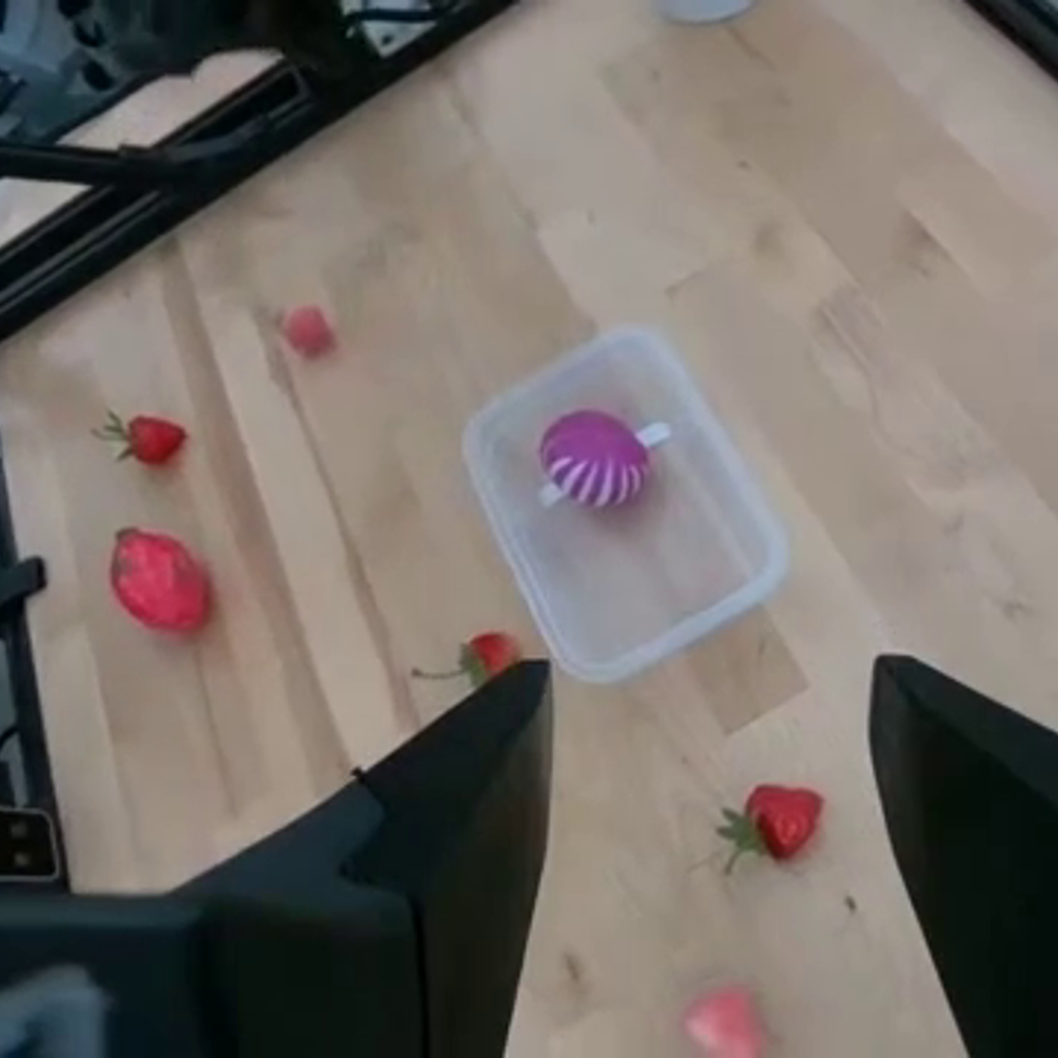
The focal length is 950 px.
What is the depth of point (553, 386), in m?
0.51
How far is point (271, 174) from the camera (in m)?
0.72
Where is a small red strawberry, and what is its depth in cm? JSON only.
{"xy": [148, 436], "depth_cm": 62.6}
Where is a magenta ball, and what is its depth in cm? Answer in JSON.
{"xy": [598, 459], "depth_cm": 48.5}
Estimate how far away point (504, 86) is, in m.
0.68
